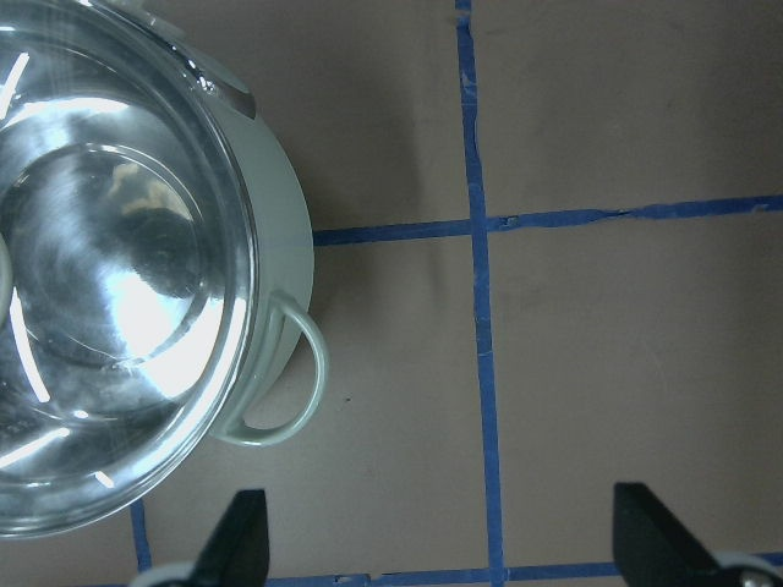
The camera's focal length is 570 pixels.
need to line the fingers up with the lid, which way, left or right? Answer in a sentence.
To line up with the lid, the gripper must shift left.
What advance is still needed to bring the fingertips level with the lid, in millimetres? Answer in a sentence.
Depth-wise, along the approach, the lid lies in front of the fingers by 175 mm.
